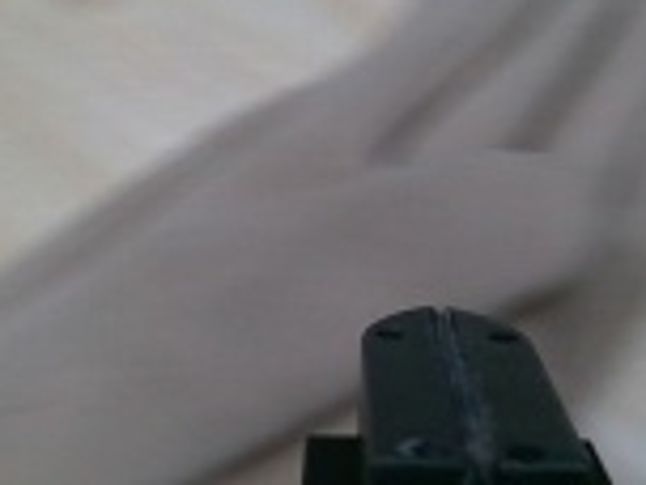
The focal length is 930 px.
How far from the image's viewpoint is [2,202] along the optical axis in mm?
173

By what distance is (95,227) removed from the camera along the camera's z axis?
168mm

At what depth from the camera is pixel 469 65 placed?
17.2cm

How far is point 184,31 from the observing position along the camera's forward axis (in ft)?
0.64

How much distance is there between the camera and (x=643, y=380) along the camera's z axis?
149mm

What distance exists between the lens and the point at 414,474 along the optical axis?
0.238 ft

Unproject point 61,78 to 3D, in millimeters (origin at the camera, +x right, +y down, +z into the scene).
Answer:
(-52, -32, 188)

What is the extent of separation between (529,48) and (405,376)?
4.10 inches

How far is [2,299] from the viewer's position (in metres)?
0.16

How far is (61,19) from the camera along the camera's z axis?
198 mm

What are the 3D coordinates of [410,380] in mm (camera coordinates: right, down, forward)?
(8, 13, 86)

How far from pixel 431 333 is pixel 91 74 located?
11.8cm

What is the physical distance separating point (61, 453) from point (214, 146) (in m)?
0.07

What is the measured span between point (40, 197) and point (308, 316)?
0.06 metres

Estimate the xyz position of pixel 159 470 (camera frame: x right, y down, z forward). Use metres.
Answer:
(-0.023, 0.032, 0.130)

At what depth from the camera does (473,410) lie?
0.265 ft

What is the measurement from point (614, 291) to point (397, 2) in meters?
0.08
